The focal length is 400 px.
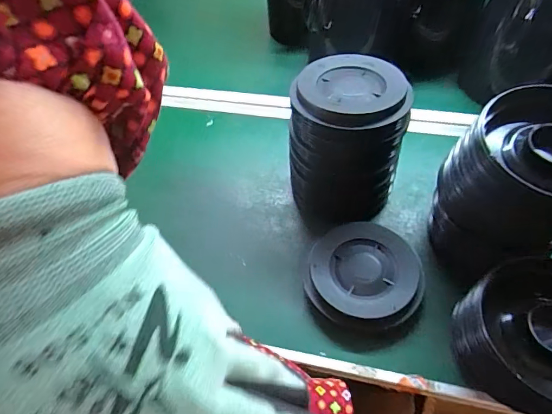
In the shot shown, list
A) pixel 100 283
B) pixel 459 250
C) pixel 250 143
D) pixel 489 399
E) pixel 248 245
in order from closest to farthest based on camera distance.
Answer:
1. pixel 100 283
2. pixel 489 399
3. pixel 459 250
4. pixel 248 245
5. pixel 250 143

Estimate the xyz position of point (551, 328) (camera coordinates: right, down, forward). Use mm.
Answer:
(226, 100, 331)

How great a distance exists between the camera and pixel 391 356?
15.29 inches

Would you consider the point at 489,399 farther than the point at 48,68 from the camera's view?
Yes

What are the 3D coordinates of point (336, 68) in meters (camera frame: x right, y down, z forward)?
(0.065, -0.149, 0.435)

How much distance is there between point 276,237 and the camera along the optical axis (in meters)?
0.480

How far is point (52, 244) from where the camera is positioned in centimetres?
12.0

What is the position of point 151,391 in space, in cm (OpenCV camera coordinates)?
(-3.7, 5.4, 11.9)

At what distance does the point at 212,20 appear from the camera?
86.7cm

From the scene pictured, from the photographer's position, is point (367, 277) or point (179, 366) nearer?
point (179, 366)

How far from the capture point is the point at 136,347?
122mm

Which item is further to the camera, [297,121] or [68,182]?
[297,121]

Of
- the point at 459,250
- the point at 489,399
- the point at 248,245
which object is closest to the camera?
the point at 489,399

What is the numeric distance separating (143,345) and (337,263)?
12.64 inches

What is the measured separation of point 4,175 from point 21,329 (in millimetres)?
44

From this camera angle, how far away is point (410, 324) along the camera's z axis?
405mm

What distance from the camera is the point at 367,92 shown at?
1.319 feet

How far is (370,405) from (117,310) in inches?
15.40

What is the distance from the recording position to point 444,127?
56.3cm

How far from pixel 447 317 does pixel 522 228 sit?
4.57 inches

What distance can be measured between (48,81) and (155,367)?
3.99 inches

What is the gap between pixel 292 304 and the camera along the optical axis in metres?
0.426

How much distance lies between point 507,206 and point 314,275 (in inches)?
7.54
